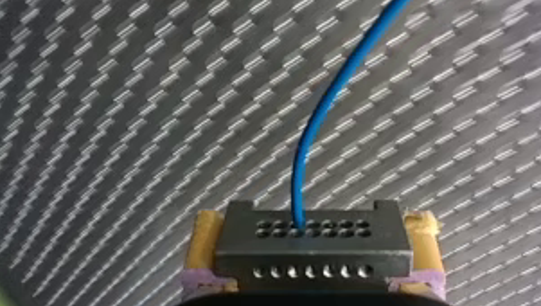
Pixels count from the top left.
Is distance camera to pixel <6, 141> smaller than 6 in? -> No
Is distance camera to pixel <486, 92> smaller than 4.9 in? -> No
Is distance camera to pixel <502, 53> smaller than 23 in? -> Yes
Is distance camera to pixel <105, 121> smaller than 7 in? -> No
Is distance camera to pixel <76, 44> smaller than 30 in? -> Yes
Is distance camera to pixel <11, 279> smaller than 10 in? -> No
